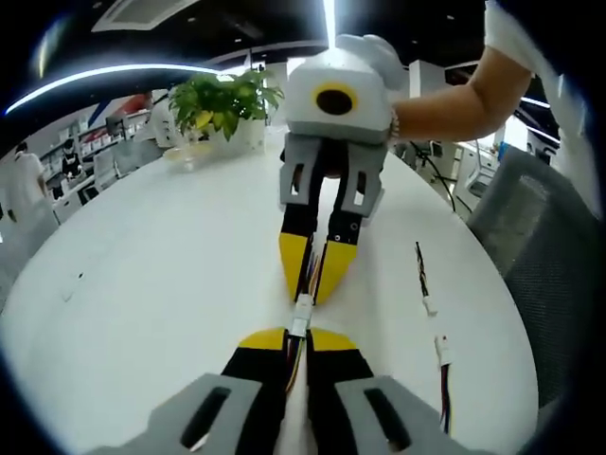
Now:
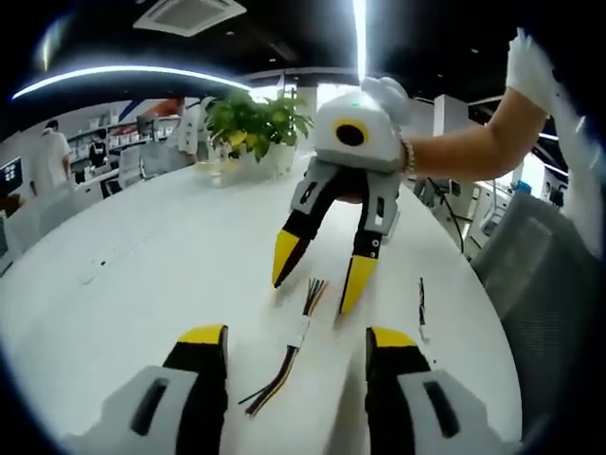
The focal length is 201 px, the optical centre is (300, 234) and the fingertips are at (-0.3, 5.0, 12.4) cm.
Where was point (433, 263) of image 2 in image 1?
[427, 226]
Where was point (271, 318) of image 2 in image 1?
[271, 306]
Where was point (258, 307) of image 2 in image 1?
[259, 296]
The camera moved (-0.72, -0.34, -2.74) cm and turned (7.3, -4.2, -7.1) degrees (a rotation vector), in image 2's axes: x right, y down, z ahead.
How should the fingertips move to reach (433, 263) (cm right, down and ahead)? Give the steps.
Match in image 1: (427, 226)
Lens distortion: too large to triangulate
Estimated depth ≈ 26.0 cm
Right of the camera ≈ 20.5 cm
Down from the camera ≈ 4.6 cm
Offset = (right, down, depth) − fingertips = (20.5, 4.6, 26.0) − (-0.3, 5.0, 12.4) = (20.8, -0.4, 13.6) cm
If I closed now, would that point be between the fingertips? no
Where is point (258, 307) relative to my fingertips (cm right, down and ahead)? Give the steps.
Match in image 1: (259, 296)
Lens distortion: too large to triangulate
Estimated depth ≈ 18.7 cm
Right of the camera ≈ -4.1 cm
Down from the camera ≈ 7.2 cm
Offset = (right, down, depth) − fingertips = (-4.1, 7.2, 18.7) − (-0.3, 5.0, 12.4) = (-3.8, 2.2, 6.3) cm
If I closed now, would that point be between the fingertips? no
